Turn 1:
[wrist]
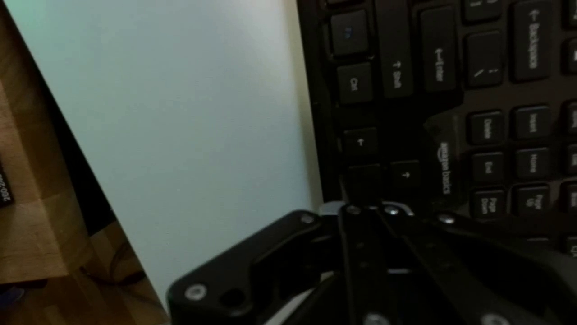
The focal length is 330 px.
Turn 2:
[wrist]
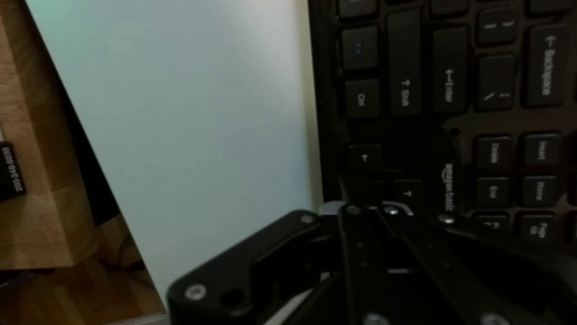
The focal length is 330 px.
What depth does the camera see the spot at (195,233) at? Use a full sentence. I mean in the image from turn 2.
The distance between the lens and the spot at (195,233) is 0.216 m.

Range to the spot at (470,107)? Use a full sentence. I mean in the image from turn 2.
The spot at (470,107) appears at a camera distance of 0.152 m.

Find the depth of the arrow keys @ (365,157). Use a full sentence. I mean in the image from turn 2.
The arrow keys @ (365,157) are at a depth of 0.168 m.

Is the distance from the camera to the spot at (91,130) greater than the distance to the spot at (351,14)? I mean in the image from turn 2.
yep

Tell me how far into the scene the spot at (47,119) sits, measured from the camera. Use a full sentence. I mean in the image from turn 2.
The camera depth at the spot at (47,119) is 0.231 m.

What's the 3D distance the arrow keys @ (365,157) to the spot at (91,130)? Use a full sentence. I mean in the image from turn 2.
The actual distance between the arrow keys @ (365,157) and the spot at (91,130) is close to 0.172 m.

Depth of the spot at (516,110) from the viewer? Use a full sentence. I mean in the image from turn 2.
The spot at (516,110) has a depth from the camera of 0.148 m.

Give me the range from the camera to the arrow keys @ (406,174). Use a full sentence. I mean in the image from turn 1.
The camera is separated from the arrow keys @ (406,174) by 0.168 m.

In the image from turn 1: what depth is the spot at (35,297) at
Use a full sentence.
From the lens, the spot at (35,297) is about 1.212 m away.

